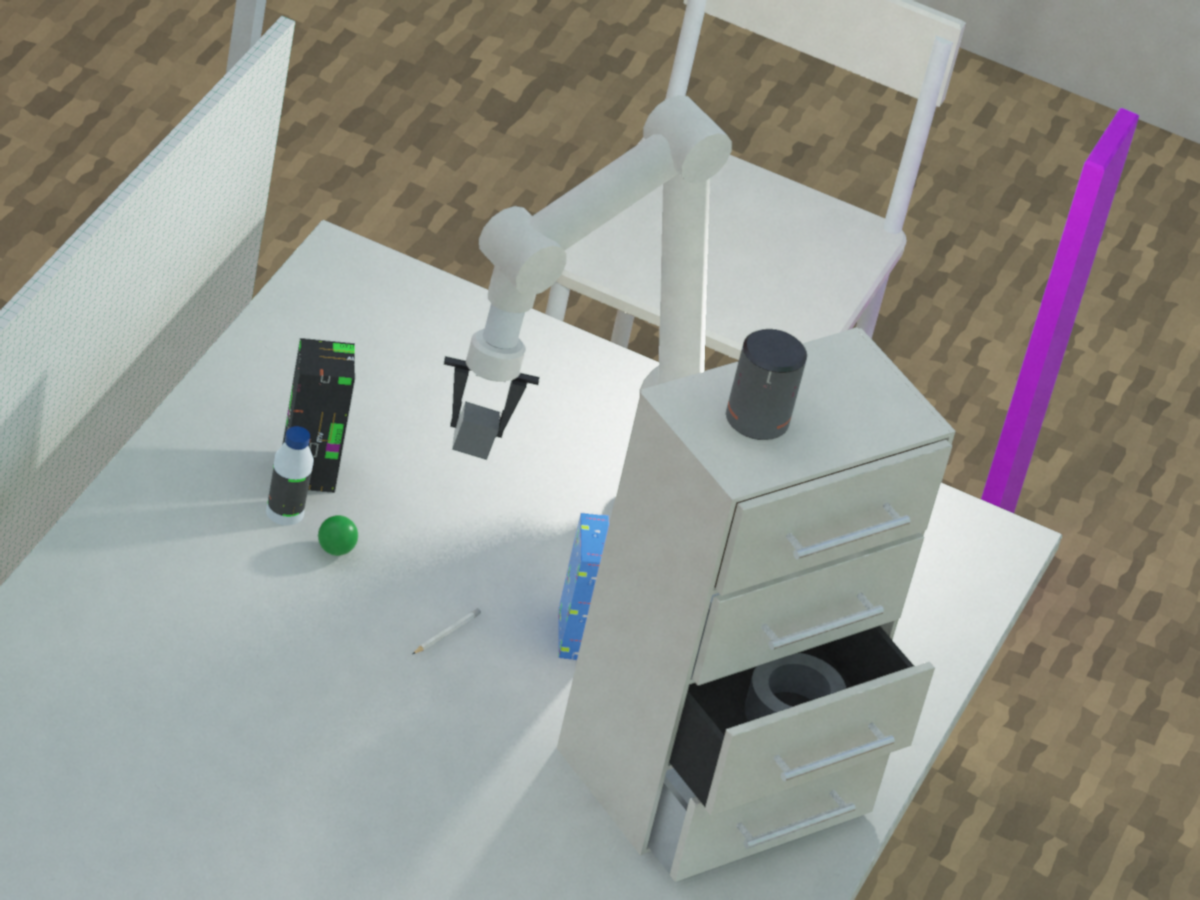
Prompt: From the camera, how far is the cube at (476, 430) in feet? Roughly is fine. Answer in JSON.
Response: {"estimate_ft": 18}

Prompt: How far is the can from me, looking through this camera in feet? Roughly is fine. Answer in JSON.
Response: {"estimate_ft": 16}

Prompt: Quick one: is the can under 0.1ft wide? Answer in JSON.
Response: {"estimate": false}

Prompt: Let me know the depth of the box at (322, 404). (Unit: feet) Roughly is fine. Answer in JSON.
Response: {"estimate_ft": 18}

